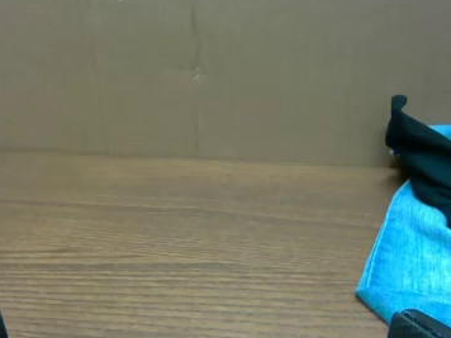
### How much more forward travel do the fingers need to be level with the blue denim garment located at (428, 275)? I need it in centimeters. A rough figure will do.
23 cm

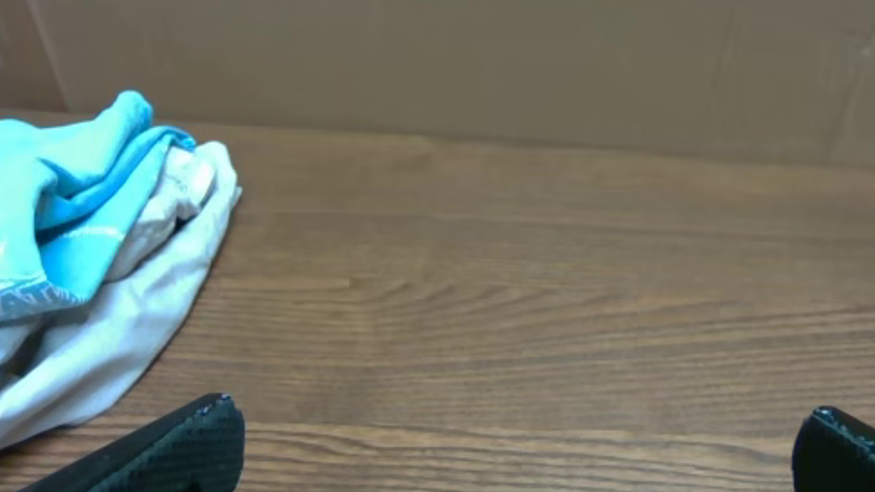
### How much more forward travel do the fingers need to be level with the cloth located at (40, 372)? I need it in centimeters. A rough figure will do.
13 cm

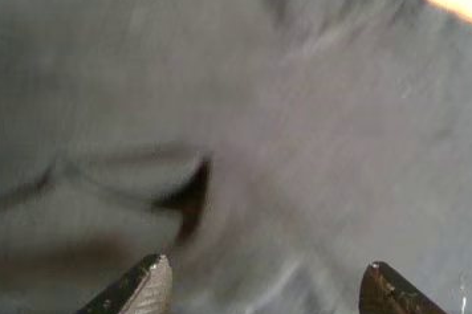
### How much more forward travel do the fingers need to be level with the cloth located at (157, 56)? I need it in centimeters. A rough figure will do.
7 cm

